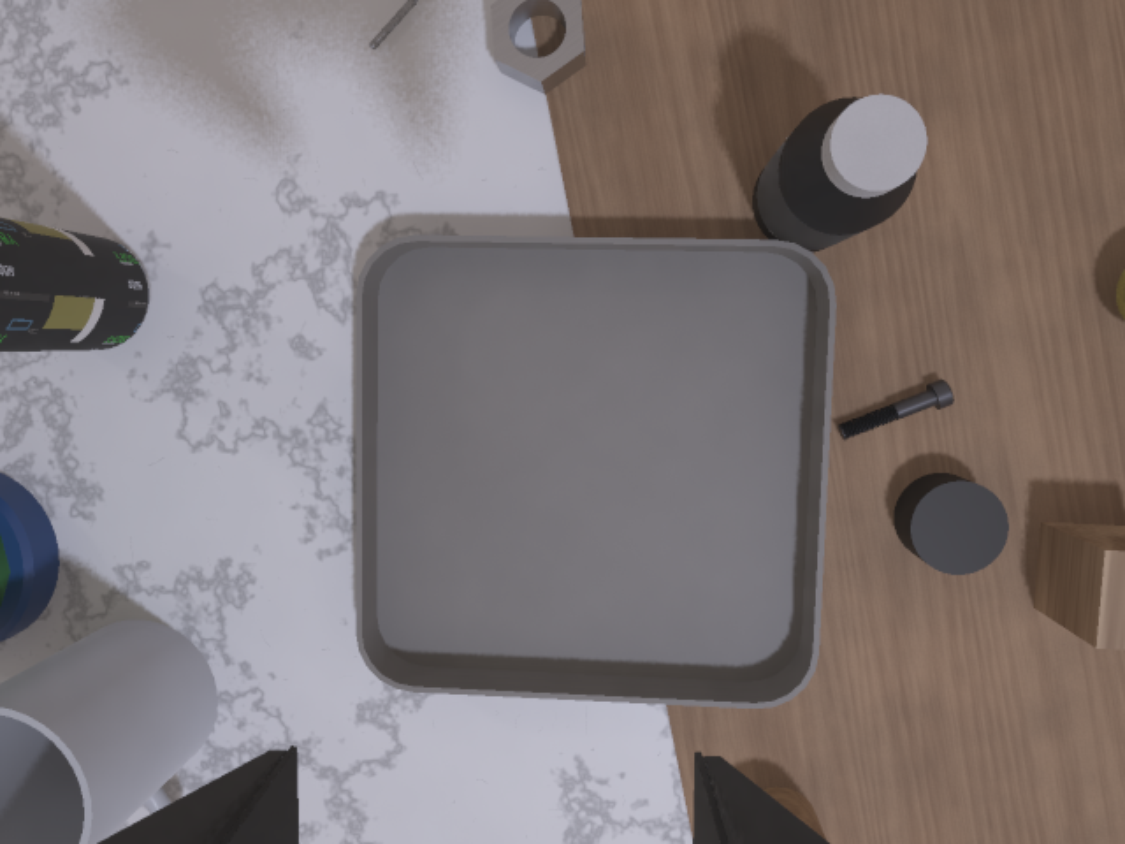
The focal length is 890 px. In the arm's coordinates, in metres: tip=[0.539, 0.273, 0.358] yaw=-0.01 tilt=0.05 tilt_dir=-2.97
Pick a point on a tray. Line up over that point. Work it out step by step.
Tray: pixel (593, 466)
Going straight down, the gripper lands at: (590, 463)
Offset right in the image ~ 0.001 m
Offset up in the image ~ -0.002 m
Image right, in the arm's axes = (cos(yaw), sin(yaw)) = (cos(-0.01), sin(-0.01)) = (1.000, -0.010)
Image up, in the arm's axes = (-sin(yaw), cos(yaw)) = (0.010, 1.000)
Move = offset right * image right + offset up * image up = 0.001 * (1.000, -0.010) + (-0.002) * (0.010, 1.000) = (0.001, -0.002) m
New position = tip + move = (0.539, 0.273) + (0.001, -0.002) = (0.540, 0.271) m
Distance to move = sqrt(0.001**2 + (-0.002)**2) = 0.002 m
Lined up to begin with (within 0.02 m)? 0.002 < 0.02, so yes
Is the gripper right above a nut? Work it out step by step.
Nut: pixel (547, 67)
Going straight down, the gripper lands at: (590, 463)
Offset right in the image ~ -0.019 m
Offset up in the image ~ 0.172 m
Image right, in the arm's axes = (cos(yaw), sin(yaw)) = (cos(-0.01), sin(-0.01)) = (1.000, -0.010)
Image up, in the arm's axes = (-sin(yaw), cos(yaw)) = (0.010, 1.000)
Move = offset right * image right + offset up * image up = -0.019 * (1.000, -0.010) + 0.172 * (0.010, 1.000) = (-0.017, 0.172) m
New position = tip + move = (0.539, 0.273) + (-0.017, 0.172) = (0.522, 0.445) m
Distance to move = sqrt((-0.017)**2 + 0.172**2) = 0.173 m
Lined up (within 0.02 m)? 0.173 >= 0.02, so no
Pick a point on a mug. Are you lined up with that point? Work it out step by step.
Mug: pixel (106, 728)
Going straight down, the gripper lands at: (590, 463)
Offset right in the image ~ -0.190 m
Offset up in the image ~ -0.099 m
Image right, in the arm's axes = (cos(yaw), sin(yaw)) = (cos(-0.01), sin(-0.01)) = (1.000, -0.010)
Image up, in the arm's axes = (-sin(yaw), cos(yaw)) = (0.010, 1.000)
Move = offset right * image right + offset up * image up = -0.190 * (1.000, -0.010) + (-0.099) * (0.010, 1.000) = (-0.191, -0.097) m
New position = tip + move = (0.539, 0.273) + (-0.191, -0.097) = (0.348, 0.176) m
Distance to move = sqrt((-0.191)**2 + (-0.097)**2) = 0.214 m
Lined up (within 0.02 m)? 0.214 >= 0.02, so no
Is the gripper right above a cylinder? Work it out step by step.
Cylinder: pixel (951, 523)
Going straight down, the gripper lands at: (590, 463)
Offset right in the image ~ 0.155 m
Offset up in the image ~ -0.020 m
Image right, in the arm's axes = (cos(yaw), sin(yaw)) = (cos(-0.01), sin(-0.01)) = (1.000, -0.010)
Image up, in the arm's axes = (-sin(yaw), cos(yaw)) = (0.010, 1.000)
Move = offset right * image right + offset up * image up = 0.155 * (1.000, -0.010) + (-0.020) * (0.010, 1.000) = (0.155, -0.022) m
New position = tip + move = (0.539, 0.273) + (0.155, -0.022) = (0.694, 0.251) m
Distance to move = sqrt(0.155**2 + (-0.022)**2) = 0.157 m
Lined up (within 0.02 m)? 0.157 >= 0.02, so no
